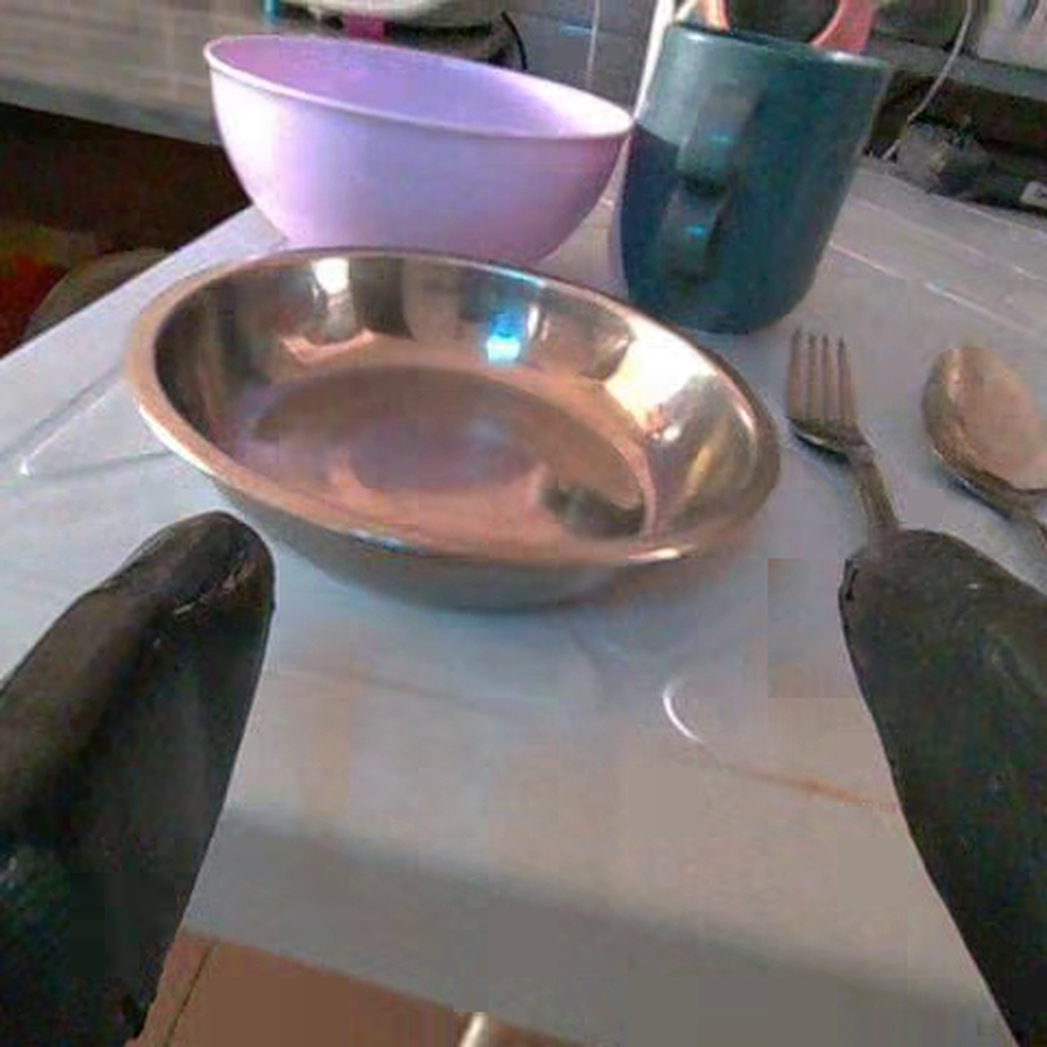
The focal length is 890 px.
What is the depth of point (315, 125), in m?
0.24
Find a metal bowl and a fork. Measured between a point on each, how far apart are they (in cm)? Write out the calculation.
Metal bowl: at (467, 435), depth: about 21.8 cm
Fork: at (821, 402), depth: about 27.0 cm
Difference across the image: about 10.8 cm
Depth difference = 27.0 - 21.8 = 5.2 cm
Distance = sqrt(difference across the image^2 + depth difference^2) = sqrt(10.8^2 + 5.2^2) = 12.0 cm
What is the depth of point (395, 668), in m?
0.15
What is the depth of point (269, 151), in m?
0.25
